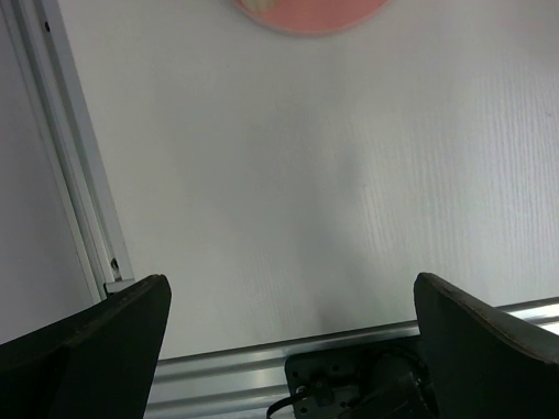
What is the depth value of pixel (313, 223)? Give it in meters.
0.393 meters.
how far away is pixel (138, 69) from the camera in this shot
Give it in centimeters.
38.6 centimeters.
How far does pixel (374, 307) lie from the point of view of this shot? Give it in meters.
0.401 meters.
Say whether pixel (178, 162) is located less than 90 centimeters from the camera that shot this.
Yes.
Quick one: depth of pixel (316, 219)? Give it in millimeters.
392 millimeters.
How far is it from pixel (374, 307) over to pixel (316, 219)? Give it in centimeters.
10.1 centimeters.
